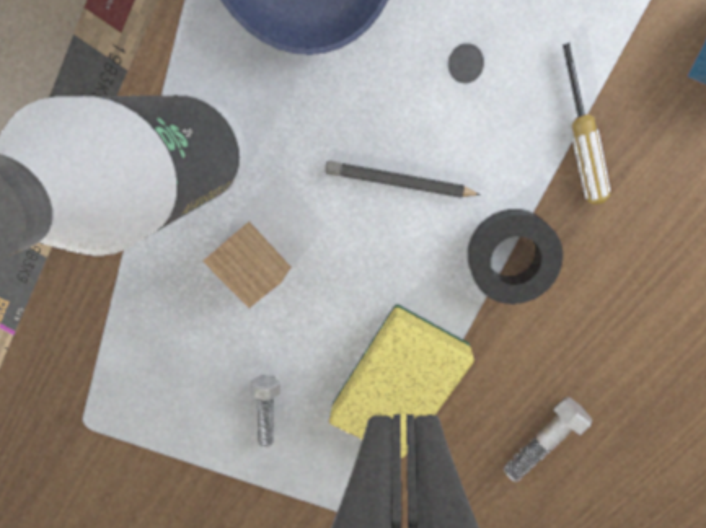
Input: in the cam frame, jaws up or down toward the point at [292, 13]
Output: up
Input: Where is the roll of tape near [527, 279] left-right relative to the gripper fingers, and how far in millimetres?
Output: right 81
Input: depth of the block near [248, 264]
Report lengths in millimetres. Digits only.
Output: 317
Input: On which side, left or right, of the fingers is the screwdriver near [586, 142]?
Output: right
